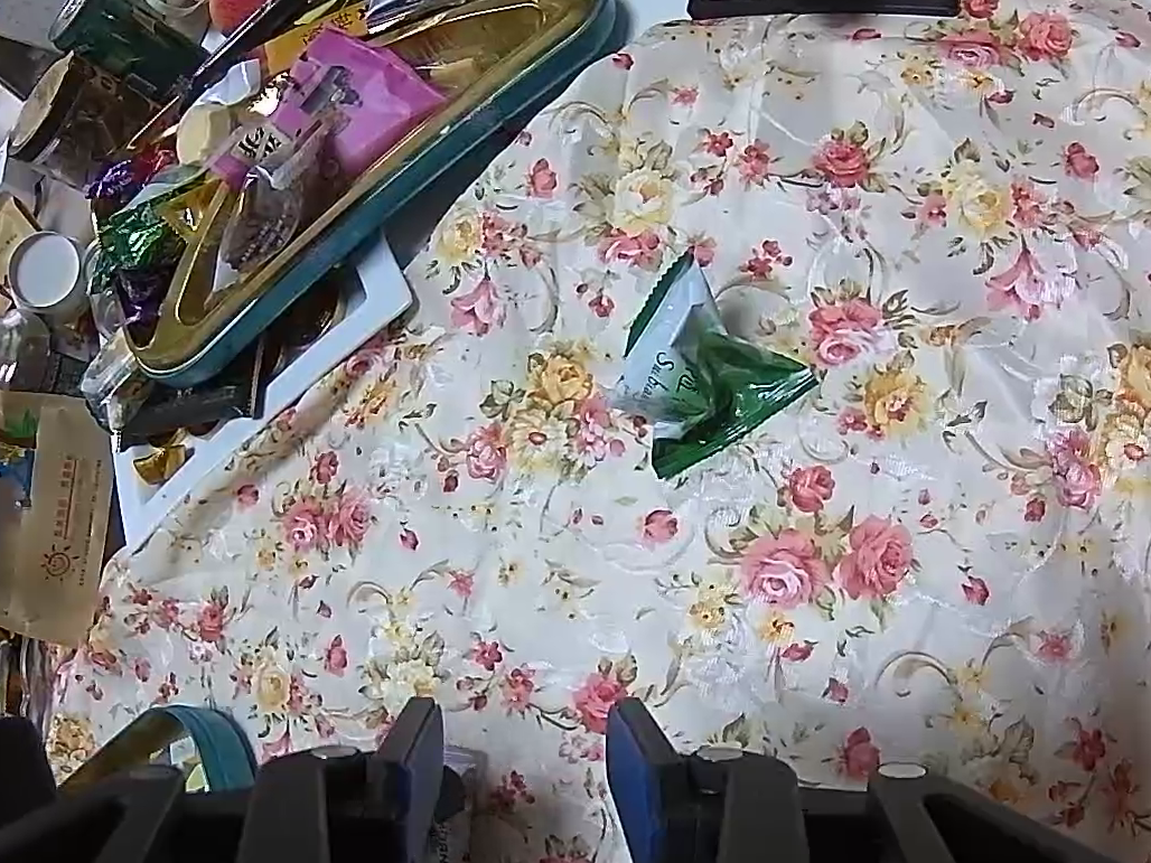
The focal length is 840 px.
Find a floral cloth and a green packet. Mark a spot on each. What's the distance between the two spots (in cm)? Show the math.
Floral cloth: at (1067, 544), depth ≈ 22.5 cm
Green packet: at (701, 383), depth ≈ 27.8 cm
Offset in the image plane ≈ 12.4 cm
Depth offset = 27.8 - 22.5 = 5.3 cm
Straight-line distance = sqrt(offset in the image plane^2 + depth offset^2) = sqrt(12.4^2 + 5.3^2) = 13.5 cm
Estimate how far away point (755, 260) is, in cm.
30.2
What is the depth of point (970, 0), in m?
0.27
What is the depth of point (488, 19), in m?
0.35
